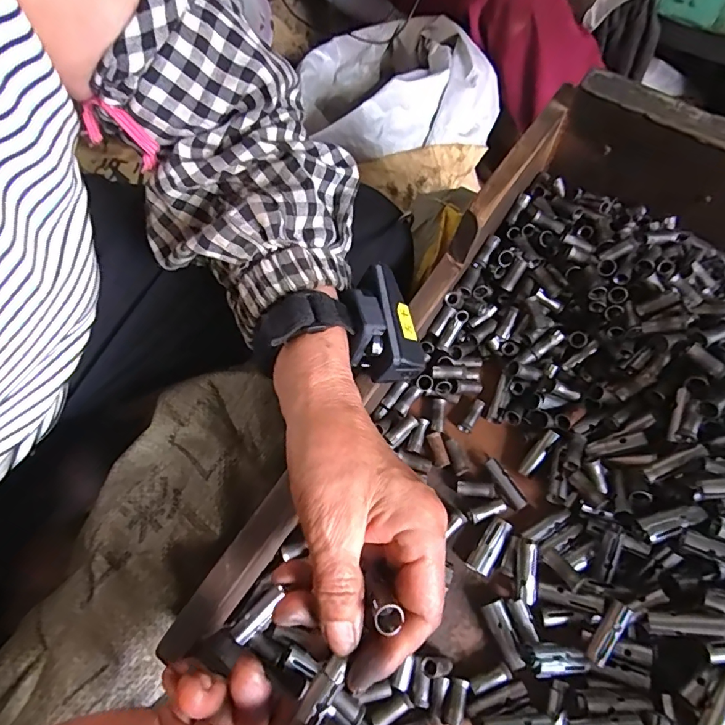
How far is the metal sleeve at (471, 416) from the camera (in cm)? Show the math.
Endpoints: (482, 400), (462, 432)
True size ≈ 2.7 cm
Apparent size = √((482 − 462)² + (432 − 400)²) = 38 px
Focal length ≈ 470 px
Depth = focal length × true size / apparent size = 470 × 2.7 / 38 = 33.4 cm
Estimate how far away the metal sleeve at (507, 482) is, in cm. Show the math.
Endpoints: (487, 459), (522, 509)
True size ≈ 4.2 cm
Apparent size = √((522 − 487)² + (509 − 459)²) = 61 px
Depth = focal length × true size / apparent size = 470 × 4.2 / 61 = 32.4 cm
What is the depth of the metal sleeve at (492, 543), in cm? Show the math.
Endpoints: (504, 519), (475, 572)
True size ≈ 3.9 cm
Apparent size = √((504 − 475)² + (572 − 519)²) = 60 px
Depth = focal length × true size / apparent size = 470 × 3.9 / 60 = 30.6 cm
